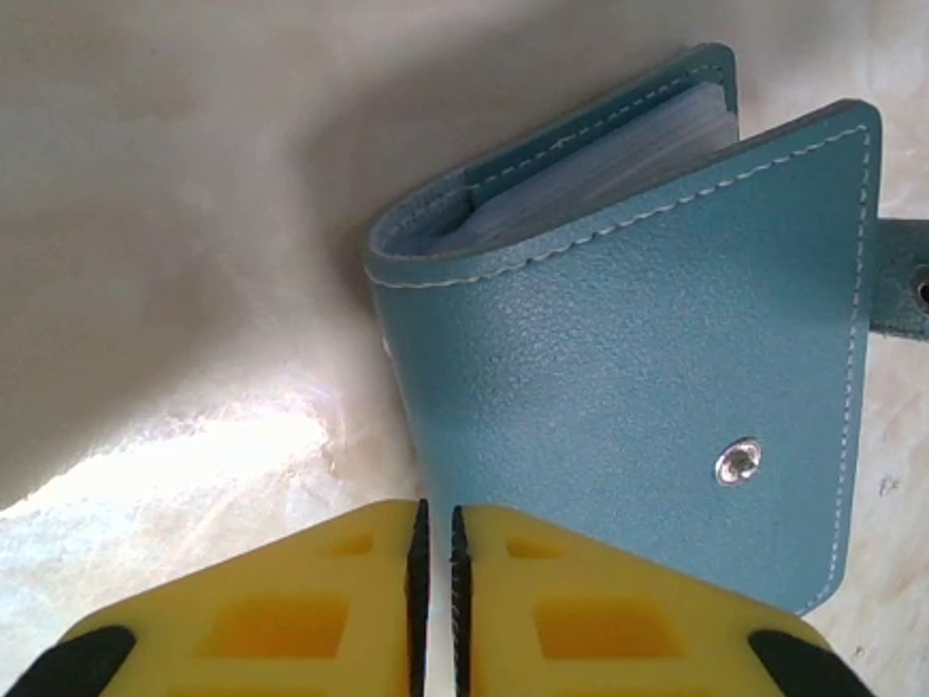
### What's the hand-relative offset to the wallet?
right 25 mm, up 7 mm, forward 25 mm

